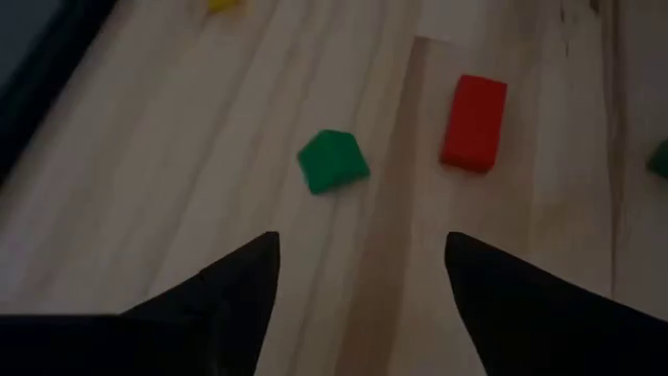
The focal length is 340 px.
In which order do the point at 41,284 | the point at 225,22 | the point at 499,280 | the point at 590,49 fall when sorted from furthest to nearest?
1. the point at 225,22
2. the point at 590,49
3. the point at 41,284
4. the point at 499,280

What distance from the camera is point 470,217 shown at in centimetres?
19.9

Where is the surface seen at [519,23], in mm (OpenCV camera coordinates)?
(133, -122, 244)

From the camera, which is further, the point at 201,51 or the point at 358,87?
the point at 201,51

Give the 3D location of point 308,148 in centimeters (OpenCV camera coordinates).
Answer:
(-1.8, -2.7, 21.4)

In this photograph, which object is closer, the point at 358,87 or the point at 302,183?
the point at 302,183

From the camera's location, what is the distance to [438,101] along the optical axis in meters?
0.226

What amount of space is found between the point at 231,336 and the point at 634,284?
0.214 meters

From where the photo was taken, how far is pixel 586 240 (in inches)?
7.46

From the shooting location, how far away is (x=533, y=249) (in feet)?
0.623

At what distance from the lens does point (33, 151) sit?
23.7 cm

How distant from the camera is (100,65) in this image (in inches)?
10.20

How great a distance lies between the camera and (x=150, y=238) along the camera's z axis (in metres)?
0.208

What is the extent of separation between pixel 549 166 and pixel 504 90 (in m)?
0.054

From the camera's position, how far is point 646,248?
0.186 m

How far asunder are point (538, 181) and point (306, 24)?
197mm

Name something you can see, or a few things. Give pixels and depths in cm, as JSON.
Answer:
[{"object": "small green block", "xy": [333, 160], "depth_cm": 20.6}]

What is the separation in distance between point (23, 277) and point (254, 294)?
21.5 centimetres
